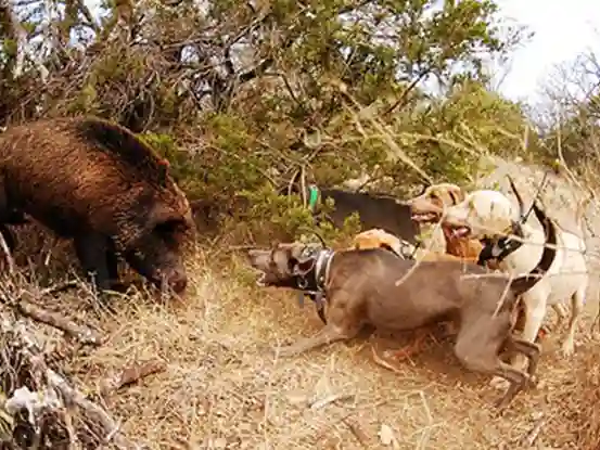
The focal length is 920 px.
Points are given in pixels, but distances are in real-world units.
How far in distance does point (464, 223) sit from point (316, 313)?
159 cm

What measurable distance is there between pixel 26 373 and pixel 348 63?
350 centimetres

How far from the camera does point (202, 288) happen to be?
6.31m

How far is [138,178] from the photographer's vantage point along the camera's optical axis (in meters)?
6.18

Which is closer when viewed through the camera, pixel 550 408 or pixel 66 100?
pixel 550 408

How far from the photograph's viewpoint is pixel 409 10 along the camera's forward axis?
650 centimetres

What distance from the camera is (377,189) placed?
7.04 metres

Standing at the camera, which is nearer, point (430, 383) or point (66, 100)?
point (430, 383)

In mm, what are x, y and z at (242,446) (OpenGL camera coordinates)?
(-295, -1137, -4739)

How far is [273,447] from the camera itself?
472 cm

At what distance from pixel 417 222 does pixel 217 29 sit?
2273mm

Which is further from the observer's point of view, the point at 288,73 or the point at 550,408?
the point at 288,73

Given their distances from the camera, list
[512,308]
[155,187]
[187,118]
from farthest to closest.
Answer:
1. [187,118]
2. [155,187]
3. [512,308]

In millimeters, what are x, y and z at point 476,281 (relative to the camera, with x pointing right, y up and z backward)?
(977, -312, -5148)

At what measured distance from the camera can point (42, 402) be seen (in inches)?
156

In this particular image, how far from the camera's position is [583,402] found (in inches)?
197

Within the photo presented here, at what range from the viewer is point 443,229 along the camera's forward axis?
5.70 m

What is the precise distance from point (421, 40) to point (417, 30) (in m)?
0.11

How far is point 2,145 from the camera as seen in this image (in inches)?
244

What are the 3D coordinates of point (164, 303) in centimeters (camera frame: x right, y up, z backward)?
(-89, -51, -602)

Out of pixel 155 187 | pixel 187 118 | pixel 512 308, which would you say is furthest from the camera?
pixel 187 118

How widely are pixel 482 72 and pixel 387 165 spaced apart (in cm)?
96

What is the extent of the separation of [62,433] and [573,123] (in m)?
3.59
